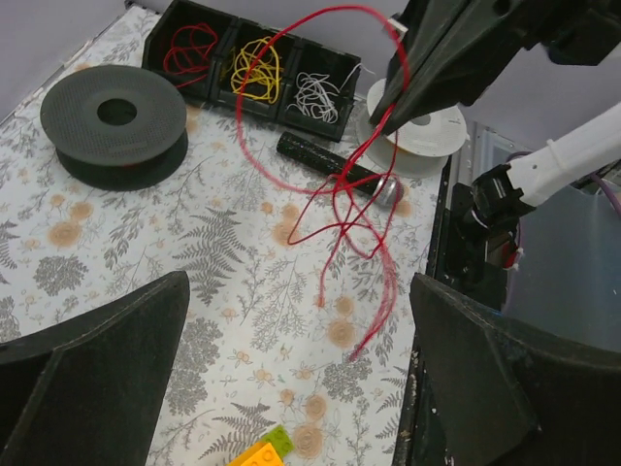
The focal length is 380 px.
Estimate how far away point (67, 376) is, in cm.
7.4
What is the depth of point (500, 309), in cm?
62.6
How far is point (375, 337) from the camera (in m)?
0.556
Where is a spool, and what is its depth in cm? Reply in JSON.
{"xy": [113, 118], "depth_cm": 57.4}
